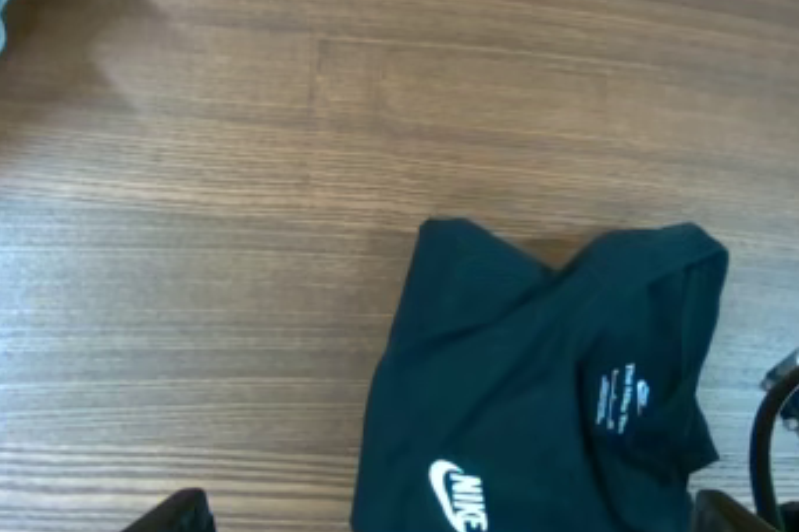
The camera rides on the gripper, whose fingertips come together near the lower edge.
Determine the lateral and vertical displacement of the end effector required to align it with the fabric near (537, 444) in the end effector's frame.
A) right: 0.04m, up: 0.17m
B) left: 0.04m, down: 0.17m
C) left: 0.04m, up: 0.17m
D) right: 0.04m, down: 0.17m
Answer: D
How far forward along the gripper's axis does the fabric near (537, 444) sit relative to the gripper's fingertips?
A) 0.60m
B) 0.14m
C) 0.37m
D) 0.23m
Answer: D
